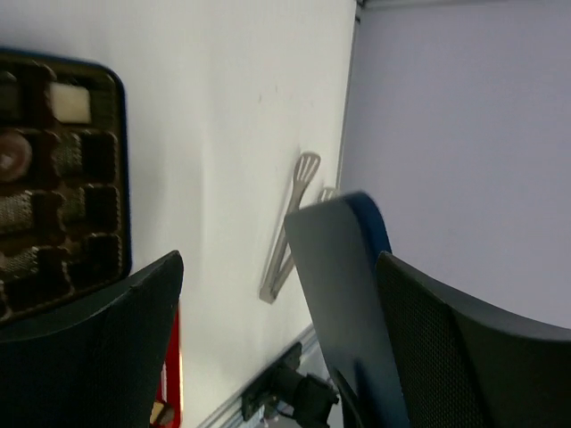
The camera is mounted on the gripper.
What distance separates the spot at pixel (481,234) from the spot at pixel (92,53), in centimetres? I'd say 74.9 centimetres.
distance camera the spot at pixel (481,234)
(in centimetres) Roughly 73.7 centimetres.
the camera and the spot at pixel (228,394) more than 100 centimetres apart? no
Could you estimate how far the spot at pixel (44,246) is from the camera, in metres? Around 0.262 metres.
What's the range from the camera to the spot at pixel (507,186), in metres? Approximately 0.693 metres.
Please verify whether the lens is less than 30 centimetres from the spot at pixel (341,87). no
